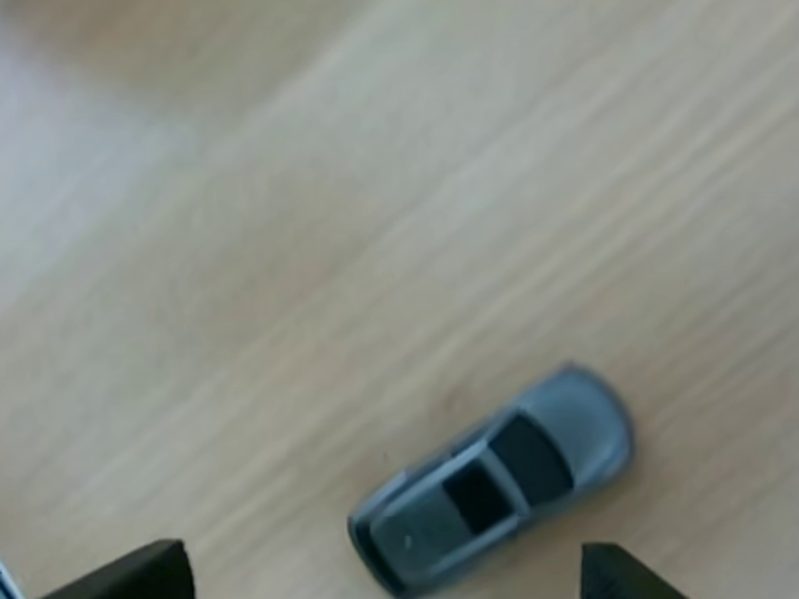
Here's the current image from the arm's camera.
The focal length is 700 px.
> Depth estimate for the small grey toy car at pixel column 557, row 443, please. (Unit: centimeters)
14.7 cm
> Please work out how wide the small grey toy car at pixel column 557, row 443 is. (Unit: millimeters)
23 mm
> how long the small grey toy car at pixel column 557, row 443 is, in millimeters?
65 mm
